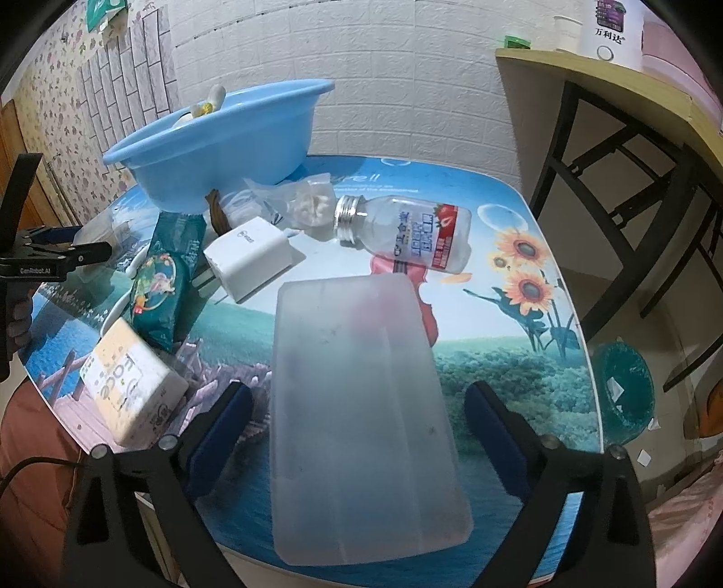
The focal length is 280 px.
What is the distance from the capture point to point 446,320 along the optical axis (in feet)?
0.475

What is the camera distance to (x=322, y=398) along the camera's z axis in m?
0.117

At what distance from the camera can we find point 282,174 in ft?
0.772

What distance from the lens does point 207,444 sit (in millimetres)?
67

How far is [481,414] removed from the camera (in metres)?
0.090

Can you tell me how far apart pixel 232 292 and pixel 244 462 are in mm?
91

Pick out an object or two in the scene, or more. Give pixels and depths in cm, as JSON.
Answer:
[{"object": "bottle", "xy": [407, 234], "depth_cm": 15.6}, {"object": "frosted plastic case", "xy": [356, 407], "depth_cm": 11.5}]

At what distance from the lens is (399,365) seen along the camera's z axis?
0.418 feet

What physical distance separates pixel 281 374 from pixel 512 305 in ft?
0.445

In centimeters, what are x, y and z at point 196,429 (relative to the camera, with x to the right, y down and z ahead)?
(-5.1, 3.9, 7.0)

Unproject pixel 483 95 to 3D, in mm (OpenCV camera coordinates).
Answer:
(307, -515, 487)

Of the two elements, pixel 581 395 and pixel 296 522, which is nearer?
pixel 296 522

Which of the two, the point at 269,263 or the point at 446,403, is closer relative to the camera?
the point at 446,403

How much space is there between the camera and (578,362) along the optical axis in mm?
122

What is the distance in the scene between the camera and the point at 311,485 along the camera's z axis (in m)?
0.092

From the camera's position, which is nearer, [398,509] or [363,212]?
[398,509]

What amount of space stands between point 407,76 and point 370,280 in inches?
25.26

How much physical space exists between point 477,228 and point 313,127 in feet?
2.129
